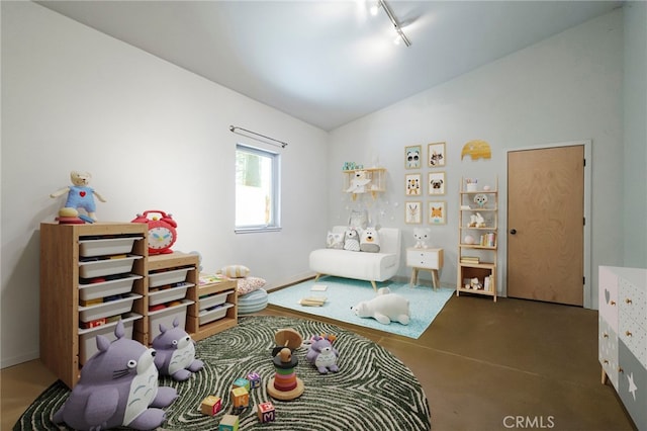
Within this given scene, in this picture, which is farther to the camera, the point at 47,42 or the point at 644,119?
the point at 644,119

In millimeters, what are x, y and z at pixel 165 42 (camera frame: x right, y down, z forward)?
(-1327, -1446, 2531)

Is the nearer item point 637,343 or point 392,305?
point 637,343

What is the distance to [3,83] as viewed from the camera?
1.89 metres

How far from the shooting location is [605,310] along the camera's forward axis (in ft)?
5.84

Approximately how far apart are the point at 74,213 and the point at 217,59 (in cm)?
185

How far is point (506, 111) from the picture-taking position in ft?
12.3

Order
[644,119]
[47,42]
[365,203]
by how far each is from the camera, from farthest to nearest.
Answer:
[365,203], [644,119], [47,42]

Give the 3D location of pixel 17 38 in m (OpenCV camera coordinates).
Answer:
(-1.96, -1.13, 1.93)

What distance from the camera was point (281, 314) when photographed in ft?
9.91

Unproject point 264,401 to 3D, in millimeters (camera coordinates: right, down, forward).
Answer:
(-311, 976, 1588)

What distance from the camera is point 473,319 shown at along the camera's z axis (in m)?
2.91

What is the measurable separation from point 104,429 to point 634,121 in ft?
15.1

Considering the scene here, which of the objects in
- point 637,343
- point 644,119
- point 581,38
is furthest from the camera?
point 581,38

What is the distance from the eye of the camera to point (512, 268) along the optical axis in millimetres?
3742

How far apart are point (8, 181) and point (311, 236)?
3.46 metres

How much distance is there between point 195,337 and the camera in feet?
7.59

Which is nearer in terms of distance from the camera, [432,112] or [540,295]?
[540,295]

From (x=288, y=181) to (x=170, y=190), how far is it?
1793 millimetres

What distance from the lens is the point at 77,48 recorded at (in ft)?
7.20

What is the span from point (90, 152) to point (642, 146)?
466cm

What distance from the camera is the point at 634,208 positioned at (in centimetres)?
287

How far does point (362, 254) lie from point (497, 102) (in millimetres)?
2587
